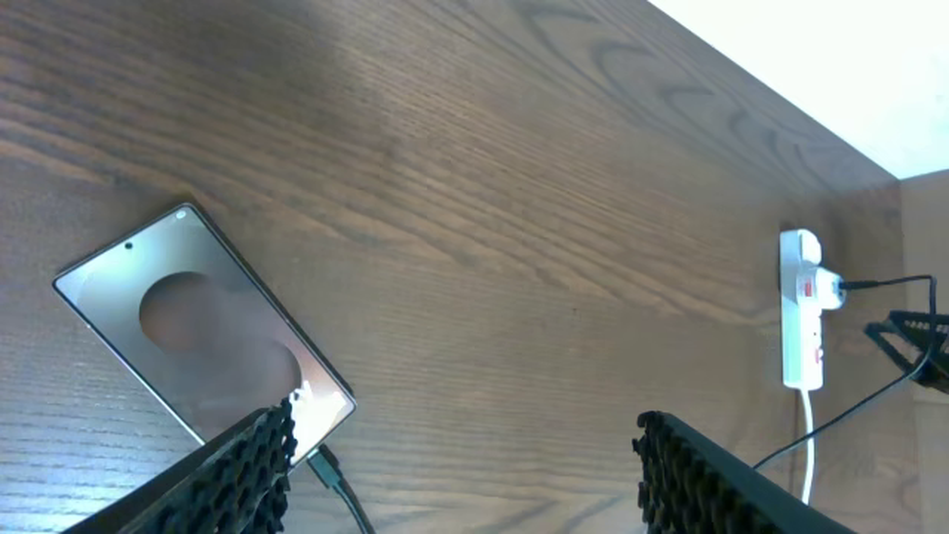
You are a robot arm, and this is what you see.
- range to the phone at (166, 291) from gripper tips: 24.6 centimetres
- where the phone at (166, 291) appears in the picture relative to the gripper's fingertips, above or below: above
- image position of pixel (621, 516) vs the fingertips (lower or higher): lower
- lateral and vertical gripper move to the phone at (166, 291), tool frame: 17.4 centimetres left / 5.8 centimetres down
